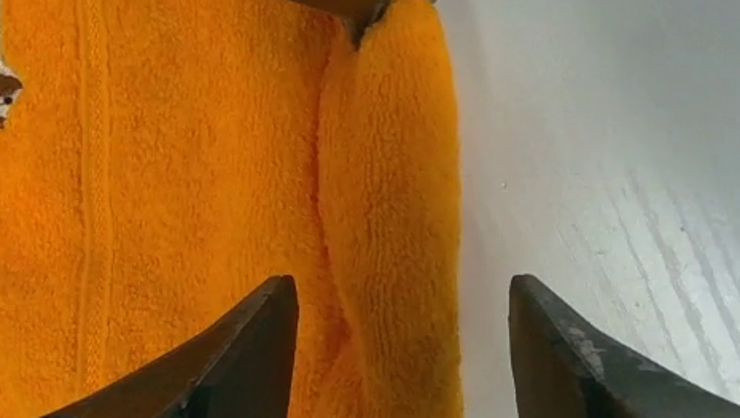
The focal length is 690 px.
Prompt: How far from the camera would you say the surface at 85,29 is (cm)? Tell me briefly.
Response: It's 18.0cm away.

Prompt: How far from the camera would you say the surface at 736,307 is (cm)? Tell me briefly.
Response: It's 16.5cm away.

Prompt: How far from the camera would you say the surface at 78,323 is (cm)? Tell me briefly.
Response: It's 18.5cm away.

Prompt: How far from the camera would you say the surface at 247,51 is (cm)? Tell me briefly.
Response: It's 17.1cm away.

